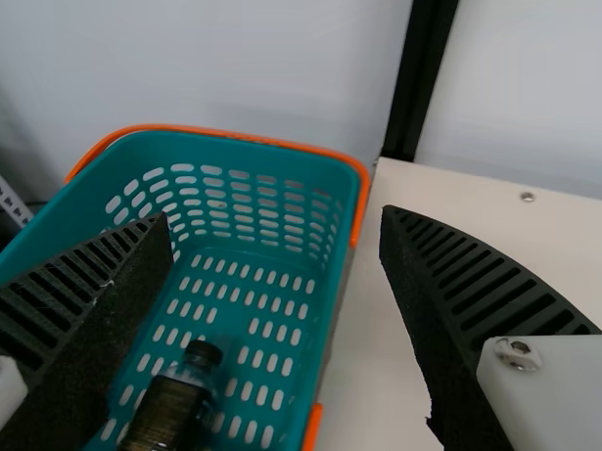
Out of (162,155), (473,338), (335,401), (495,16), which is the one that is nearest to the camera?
(473,338)

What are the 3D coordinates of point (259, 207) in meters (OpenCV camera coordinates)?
(-0.052, -0.023, 0.485)

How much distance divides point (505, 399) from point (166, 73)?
0.57m

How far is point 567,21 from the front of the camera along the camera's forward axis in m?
0.35

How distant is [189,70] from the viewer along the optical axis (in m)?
0.52

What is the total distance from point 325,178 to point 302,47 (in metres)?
0.17

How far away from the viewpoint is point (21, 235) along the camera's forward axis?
0.31m

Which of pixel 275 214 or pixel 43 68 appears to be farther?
pixel 43 68

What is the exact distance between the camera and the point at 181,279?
1.712 ft

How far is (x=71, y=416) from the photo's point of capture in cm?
8.0

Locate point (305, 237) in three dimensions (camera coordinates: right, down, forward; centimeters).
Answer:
(0.6, 1.5, 49.4)

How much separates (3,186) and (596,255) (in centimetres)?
95.1

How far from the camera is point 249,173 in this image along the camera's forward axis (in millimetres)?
449

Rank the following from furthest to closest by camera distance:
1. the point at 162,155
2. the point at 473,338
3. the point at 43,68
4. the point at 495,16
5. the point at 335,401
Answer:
1. the point at 43,68
2. the point at 162,155
3. the point at 495,16
4. the point at 335,401
5. the point at 473,338

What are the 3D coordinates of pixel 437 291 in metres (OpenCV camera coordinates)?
(0.032, 0.016, 0.091)

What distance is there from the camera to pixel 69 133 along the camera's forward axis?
70.0 cm

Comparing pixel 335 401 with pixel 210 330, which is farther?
pixel 210 330

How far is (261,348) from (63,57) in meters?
0.52

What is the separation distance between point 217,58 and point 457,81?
0.30 metres

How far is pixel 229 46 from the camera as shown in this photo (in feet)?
1.55

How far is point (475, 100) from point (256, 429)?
0.44m

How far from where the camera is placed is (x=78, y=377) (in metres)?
0.08
